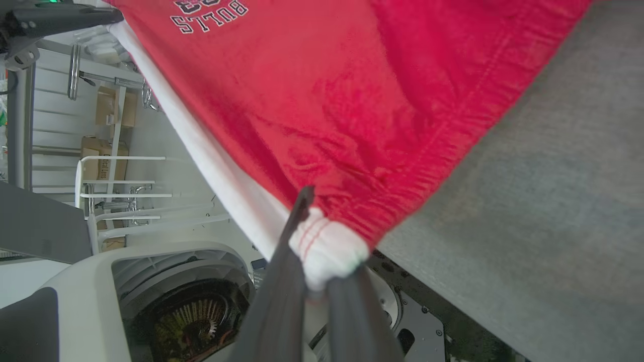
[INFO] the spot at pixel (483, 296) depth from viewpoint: 5.1 inches
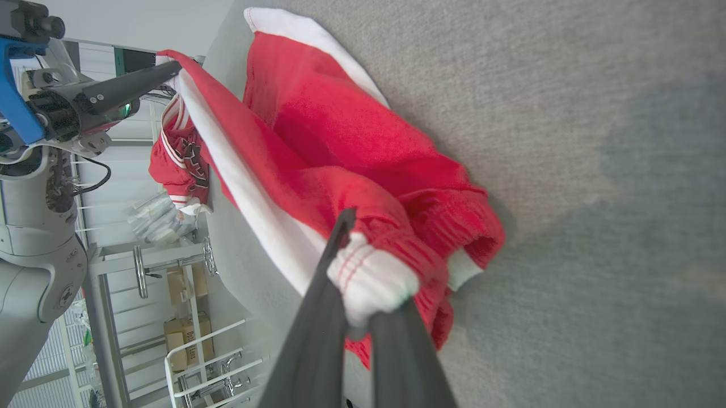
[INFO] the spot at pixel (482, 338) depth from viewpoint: 4.9 inches
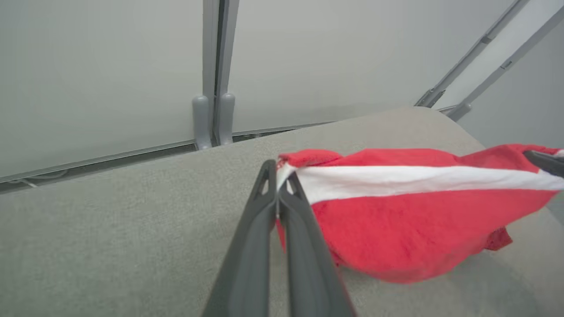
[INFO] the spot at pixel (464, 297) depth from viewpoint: 10.0 inches
